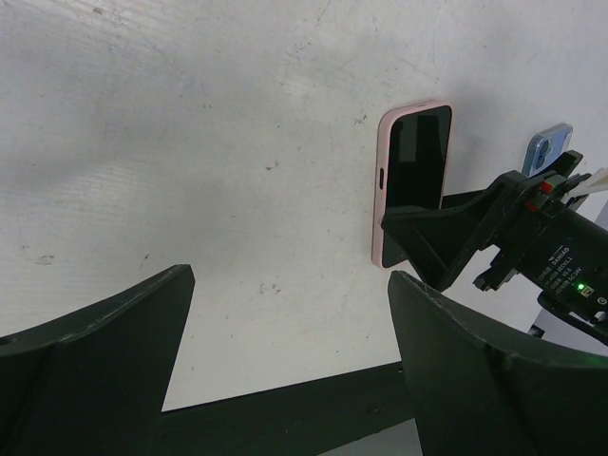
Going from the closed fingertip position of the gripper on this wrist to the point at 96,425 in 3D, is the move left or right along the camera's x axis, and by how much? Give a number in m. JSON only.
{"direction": "left", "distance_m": 0.041}

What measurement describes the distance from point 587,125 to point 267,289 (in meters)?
0.480

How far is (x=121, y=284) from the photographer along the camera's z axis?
0.765 feet

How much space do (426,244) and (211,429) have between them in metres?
0.254

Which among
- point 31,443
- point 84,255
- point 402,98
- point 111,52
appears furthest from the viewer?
point 402,98

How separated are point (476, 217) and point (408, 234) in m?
0.064

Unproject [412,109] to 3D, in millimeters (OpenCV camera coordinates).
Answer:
(88, -97, 295)

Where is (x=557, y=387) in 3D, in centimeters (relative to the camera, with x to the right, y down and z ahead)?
(3.5, 2.1, 5.1)

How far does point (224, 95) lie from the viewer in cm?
21.6

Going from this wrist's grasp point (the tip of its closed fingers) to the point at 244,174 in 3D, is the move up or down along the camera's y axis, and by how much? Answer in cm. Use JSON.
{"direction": "up", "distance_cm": 5.5}

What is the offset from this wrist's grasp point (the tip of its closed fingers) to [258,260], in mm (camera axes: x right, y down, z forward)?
(-28, 5, 136)

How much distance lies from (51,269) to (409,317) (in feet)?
0.639

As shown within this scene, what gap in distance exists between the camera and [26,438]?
0.066 metres

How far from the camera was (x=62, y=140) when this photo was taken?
7.21 inches

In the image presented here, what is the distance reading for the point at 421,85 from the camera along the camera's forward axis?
0.971 feet

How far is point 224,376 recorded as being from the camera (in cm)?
32.1

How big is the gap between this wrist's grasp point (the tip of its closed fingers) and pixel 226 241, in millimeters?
122

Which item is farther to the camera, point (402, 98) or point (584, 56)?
point (584, 56)

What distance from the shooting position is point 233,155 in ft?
0.774

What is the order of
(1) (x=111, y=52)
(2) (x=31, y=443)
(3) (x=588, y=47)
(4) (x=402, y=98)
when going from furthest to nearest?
(3) (x=588, y=47), (4) (x=402, y=98), (1) (x=111, y=52), (2) (x=31, y=443)

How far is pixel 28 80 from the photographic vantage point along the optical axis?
0.166 metres

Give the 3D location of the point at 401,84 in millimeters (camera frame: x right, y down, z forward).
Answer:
(76, -113, 284)

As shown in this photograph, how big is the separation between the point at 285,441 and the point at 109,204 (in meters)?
0.339

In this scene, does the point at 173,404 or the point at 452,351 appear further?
the point at 173,404

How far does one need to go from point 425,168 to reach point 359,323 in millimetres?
175

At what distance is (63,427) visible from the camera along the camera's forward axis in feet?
0.240

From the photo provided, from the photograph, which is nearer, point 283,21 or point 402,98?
point 283,21
